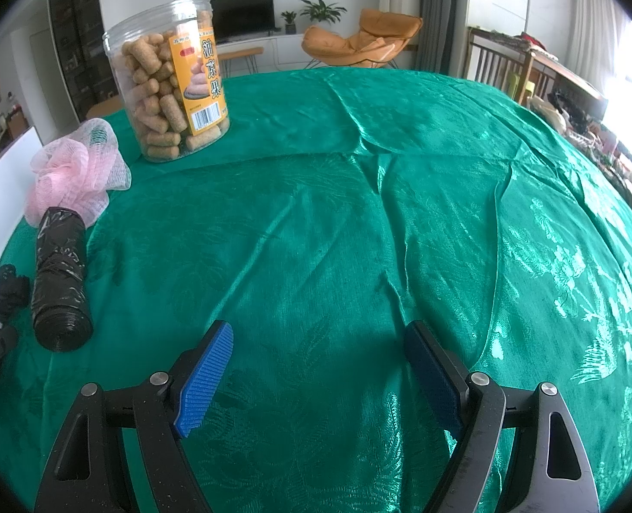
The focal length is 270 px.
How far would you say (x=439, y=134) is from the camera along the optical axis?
0.25 m

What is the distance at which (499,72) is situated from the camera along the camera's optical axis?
1.31m

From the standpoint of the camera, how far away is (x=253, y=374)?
0.11 meters

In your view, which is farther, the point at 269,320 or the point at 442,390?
the point at 269,320

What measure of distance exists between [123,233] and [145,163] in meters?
0.11

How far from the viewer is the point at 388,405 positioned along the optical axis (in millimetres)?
101

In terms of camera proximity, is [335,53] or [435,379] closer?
[435,379]

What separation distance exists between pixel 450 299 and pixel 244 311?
110mm

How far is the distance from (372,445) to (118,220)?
0.781 ft

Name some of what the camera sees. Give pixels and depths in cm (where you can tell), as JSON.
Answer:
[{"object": "green tablecloth", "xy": [362, 227], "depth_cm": 16.5}, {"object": "clear plastic jar", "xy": [168, 80]}]

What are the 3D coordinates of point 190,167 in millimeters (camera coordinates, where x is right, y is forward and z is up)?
(-116, 219, 82)

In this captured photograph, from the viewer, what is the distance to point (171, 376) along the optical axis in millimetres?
71

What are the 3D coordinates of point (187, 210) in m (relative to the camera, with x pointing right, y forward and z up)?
(-0.096, 0.181, 0.034)

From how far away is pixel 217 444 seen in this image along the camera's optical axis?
90mm

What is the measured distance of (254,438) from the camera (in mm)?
93

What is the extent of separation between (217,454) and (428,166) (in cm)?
25.0

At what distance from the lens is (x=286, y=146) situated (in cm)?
22.9
